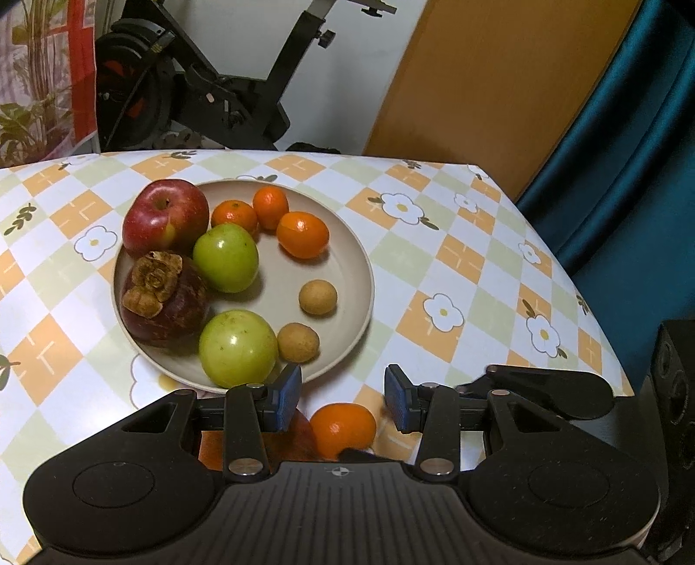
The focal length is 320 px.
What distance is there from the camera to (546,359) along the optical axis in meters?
0.269

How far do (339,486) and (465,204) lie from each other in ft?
1.313

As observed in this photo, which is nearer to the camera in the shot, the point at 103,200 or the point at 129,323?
the point at 129,323

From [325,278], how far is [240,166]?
0.542 ft

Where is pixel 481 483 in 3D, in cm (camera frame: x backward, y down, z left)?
(-5.1, 3.7, -2.7)

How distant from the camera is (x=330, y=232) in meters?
0.259

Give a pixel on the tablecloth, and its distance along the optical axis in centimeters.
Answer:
(456, 260), 31.1 centimeters

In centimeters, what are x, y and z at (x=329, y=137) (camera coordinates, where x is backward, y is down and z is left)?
(-106.0, -55.4, 5.2)

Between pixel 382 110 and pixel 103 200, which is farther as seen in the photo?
pixel 382 110

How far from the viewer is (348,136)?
1.049m

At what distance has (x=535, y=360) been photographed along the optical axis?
263 mm

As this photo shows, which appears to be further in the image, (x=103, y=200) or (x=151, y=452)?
(x=103, y=200)

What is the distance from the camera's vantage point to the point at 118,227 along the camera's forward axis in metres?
0.217

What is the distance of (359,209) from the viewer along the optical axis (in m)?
0.314

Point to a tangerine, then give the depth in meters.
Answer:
(343, 427), 0.157 meters

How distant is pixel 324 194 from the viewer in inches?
12.33

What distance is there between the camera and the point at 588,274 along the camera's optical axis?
16.16 inches

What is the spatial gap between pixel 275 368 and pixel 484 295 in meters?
0.210

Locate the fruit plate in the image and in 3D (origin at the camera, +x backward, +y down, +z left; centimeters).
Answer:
(347, 278), at (-24.3, -1.1, -0.3)

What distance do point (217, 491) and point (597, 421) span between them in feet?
0.615
